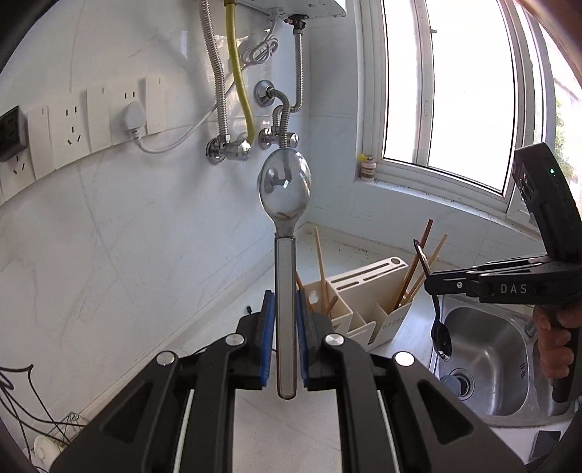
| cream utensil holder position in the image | x=367, y=291 |
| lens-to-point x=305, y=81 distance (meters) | 0.511 |
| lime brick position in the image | not found |
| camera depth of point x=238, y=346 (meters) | 0.073 |
